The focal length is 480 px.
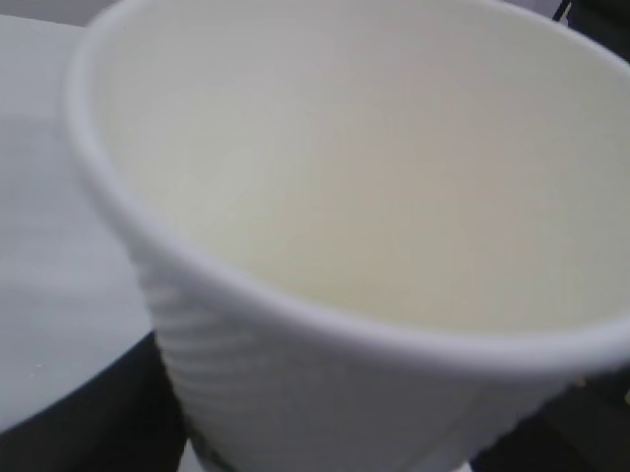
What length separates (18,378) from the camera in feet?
0.70

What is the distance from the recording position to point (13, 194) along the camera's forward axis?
11.42 inches

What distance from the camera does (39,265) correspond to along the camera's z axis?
0.855ft

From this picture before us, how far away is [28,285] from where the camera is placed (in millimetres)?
250

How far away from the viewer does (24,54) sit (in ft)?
1.27

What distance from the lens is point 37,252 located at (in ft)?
0.87

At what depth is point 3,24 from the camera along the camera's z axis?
0.42 meters

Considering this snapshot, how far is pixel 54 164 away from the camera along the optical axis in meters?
0.31

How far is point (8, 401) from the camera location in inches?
8.05
